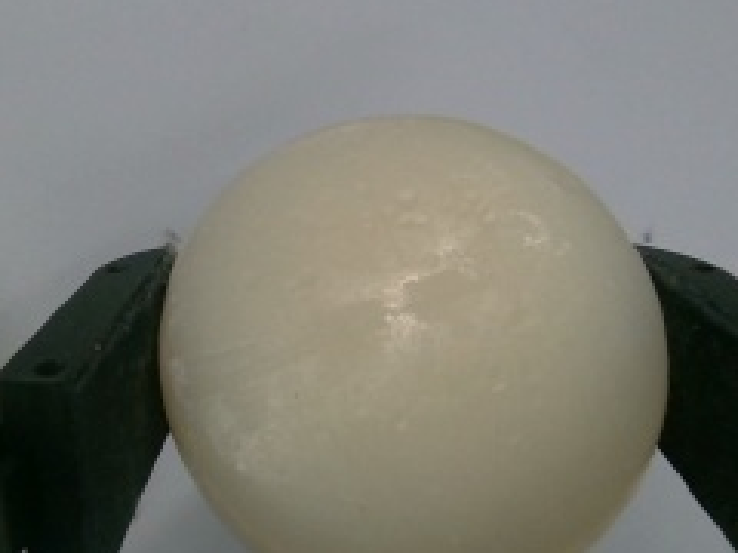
**Question:** From where this photo was taken, how far away is the spot at x=299, y=59 (m)?
**Answer:** Around 0.219 m.

**Question:** The spot at x=653, y=219 — depth (m)?
**Answer:** Around 0.199 m.

**Question:** Compare the depth of the spot at x=63, y=403 and the spot at x=465, y=13. Which is farther?
**Answer:** The spot at x=465, y=13.

**Question:** How far into the scene is the spot at x=207, y=360, counting from the camera (m)?
**Answer:** Around 0.076 m.

**Question:** Distance from the spot at x=207, y=360 to the spot at x=299, y=59 (m)?
**Answer:** Around 0.165 m.

**Question:** What's the depth to the spot at x=616, y=403 (m)?
**Answer:** Around 0.075 m.

